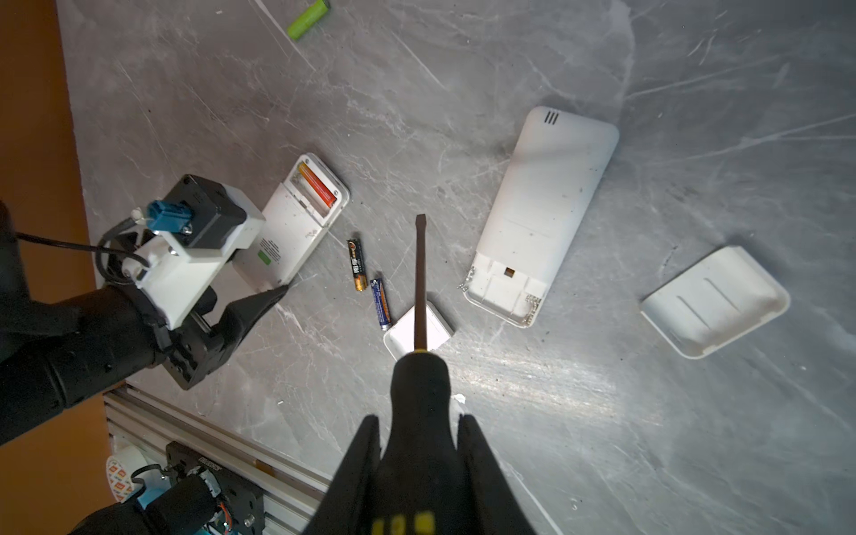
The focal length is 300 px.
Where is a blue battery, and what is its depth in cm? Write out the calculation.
Location: (376, 283)
Opposite edges: (375, 279), (387, 329)
Size in the image = sqrt((387 - 375)^2 + (329 - 279)^2) = 51 px
Real size: about 4.2 cm
Distance = focal length * real size / size in the image = 300 * 4.2 / 51 = 24.7 cm
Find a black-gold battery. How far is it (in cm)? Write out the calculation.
Location: (355, 249)
Opposite edges: (353, 239), (362, 290)
Size in the image = sqrt((362 - 353)^2 + (290 - 239)^2) = 52 px
Real size: about 4.3 cm
Distance = focal length * real size / size in the image = 300 * 4.3 / 52 = 24.8 cm
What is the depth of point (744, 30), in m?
0.154
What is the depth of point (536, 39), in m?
0.193
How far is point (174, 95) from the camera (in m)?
0.356
